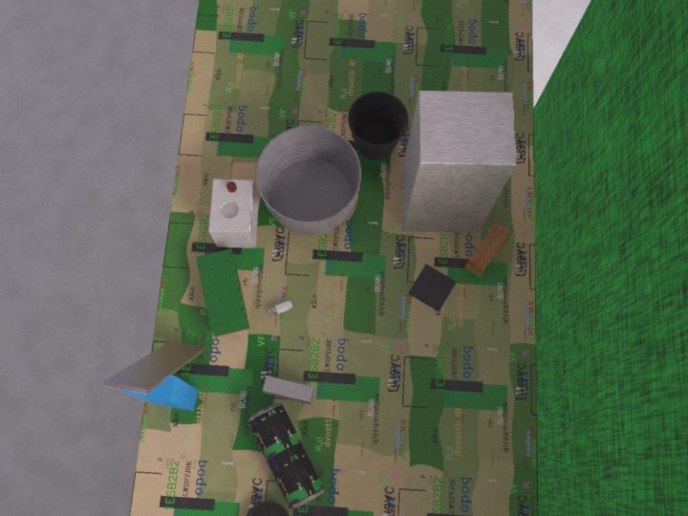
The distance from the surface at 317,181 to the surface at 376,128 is 0.127 m.
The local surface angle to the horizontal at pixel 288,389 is 0 degrees.
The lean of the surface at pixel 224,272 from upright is 90 degrees.
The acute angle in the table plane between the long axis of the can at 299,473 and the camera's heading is 29 degrees.
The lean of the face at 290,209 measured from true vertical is 90 degrees.
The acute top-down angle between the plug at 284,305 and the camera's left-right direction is 22 degrees.
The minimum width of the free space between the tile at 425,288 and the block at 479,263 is 0.027 m.
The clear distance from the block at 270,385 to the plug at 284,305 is 0.092 m.
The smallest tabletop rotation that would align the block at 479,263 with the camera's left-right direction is 53 degrees.
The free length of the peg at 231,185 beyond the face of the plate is 0.009 m.
